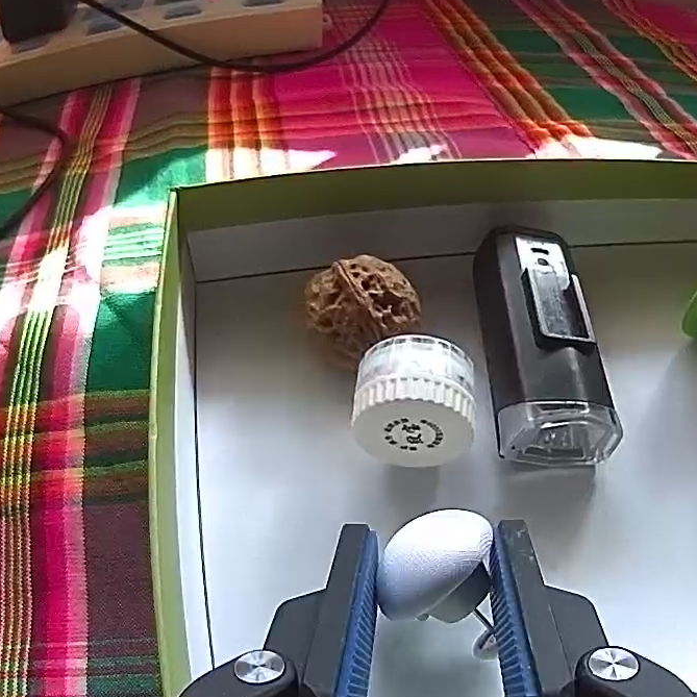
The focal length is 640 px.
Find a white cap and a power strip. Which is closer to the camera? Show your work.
White cap: at (416, 382), depth ≈ 13.2 cm
Power strip: at (265, 11), depth ≈ 27.0 cm
Compare the depths: 13.2 < 27.0
Closer to the camera: white cap
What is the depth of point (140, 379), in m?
0.159
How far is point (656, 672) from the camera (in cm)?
7.5
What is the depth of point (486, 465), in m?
0.153
